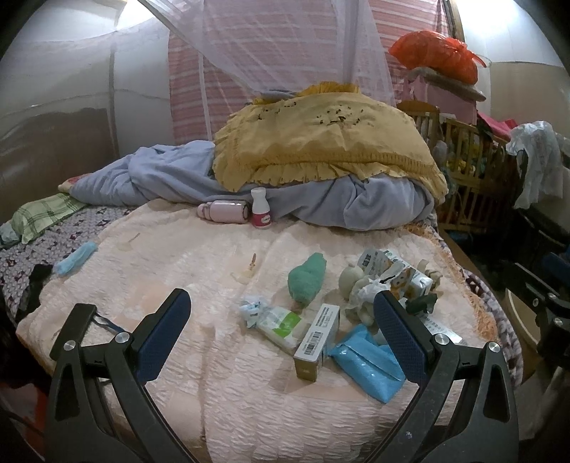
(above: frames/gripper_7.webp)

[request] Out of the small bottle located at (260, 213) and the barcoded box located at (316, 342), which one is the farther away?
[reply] small bottle
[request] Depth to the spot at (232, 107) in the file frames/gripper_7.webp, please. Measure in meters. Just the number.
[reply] 1.367
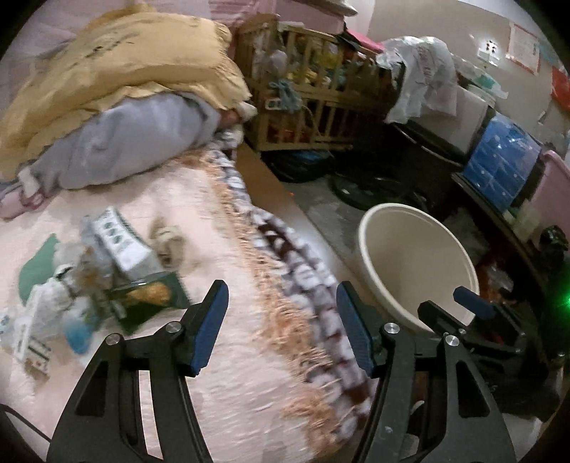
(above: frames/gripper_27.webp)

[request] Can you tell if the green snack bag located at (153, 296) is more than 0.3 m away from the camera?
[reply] No.
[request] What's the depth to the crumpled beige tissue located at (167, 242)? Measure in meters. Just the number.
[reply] 0.202
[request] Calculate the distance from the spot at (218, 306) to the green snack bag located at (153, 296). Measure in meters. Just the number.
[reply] 0.111
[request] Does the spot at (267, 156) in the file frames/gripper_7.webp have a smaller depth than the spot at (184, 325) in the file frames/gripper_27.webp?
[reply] No.
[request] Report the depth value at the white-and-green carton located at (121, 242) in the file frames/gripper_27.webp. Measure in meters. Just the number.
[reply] 0.184
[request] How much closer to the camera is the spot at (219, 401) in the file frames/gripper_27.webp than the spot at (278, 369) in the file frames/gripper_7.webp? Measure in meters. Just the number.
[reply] 0.118
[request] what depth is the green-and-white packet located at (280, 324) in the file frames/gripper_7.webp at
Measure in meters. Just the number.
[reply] 0.307
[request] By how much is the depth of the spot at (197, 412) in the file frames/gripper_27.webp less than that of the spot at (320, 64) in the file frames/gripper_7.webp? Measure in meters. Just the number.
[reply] 0.403
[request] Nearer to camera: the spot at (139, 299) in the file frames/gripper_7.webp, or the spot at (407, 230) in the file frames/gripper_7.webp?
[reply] spot at (139, 299) in the file frames/gripper_7.webp
